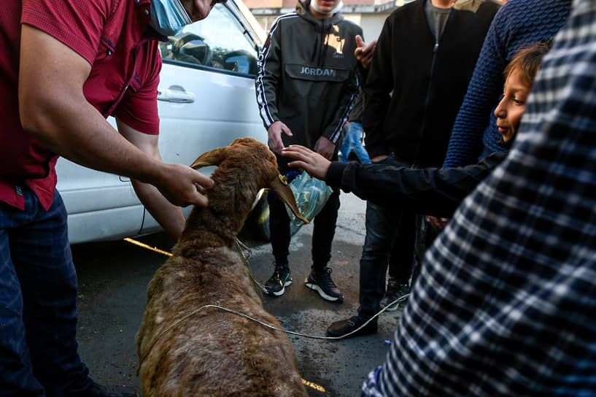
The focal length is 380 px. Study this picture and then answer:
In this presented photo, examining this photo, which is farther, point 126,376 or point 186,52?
point 186,52

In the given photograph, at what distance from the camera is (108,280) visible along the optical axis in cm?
364

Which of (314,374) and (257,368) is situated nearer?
(257,368)

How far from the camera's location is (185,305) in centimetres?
176

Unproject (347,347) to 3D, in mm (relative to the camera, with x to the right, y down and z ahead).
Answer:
(407, 1225, 3090)

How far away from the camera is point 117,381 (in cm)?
248

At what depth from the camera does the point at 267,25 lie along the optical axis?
18.6 metres

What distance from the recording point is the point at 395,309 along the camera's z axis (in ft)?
12.3

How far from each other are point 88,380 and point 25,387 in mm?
636

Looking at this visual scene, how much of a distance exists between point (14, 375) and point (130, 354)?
4.38ft

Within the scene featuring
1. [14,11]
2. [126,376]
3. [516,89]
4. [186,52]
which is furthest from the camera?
[186,52]

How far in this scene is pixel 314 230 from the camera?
387 cm

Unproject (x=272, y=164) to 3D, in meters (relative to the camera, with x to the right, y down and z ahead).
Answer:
(-0.16, -0.21, 2.37)

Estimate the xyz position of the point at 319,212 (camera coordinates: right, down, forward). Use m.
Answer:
(0.21, 0.13, 3.67)

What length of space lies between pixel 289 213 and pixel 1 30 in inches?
105

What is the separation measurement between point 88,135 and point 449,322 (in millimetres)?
1312

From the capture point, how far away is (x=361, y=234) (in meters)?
5.66

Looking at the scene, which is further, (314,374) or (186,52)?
(186,52)

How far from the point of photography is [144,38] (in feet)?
5.72

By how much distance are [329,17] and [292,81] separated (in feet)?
2.38

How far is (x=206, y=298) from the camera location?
1772 millimetres

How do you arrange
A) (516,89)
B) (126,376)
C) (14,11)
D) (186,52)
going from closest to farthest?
(14,11) → (516,89) → (126,376) → (186,52)

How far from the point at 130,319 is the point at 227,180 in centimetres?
170
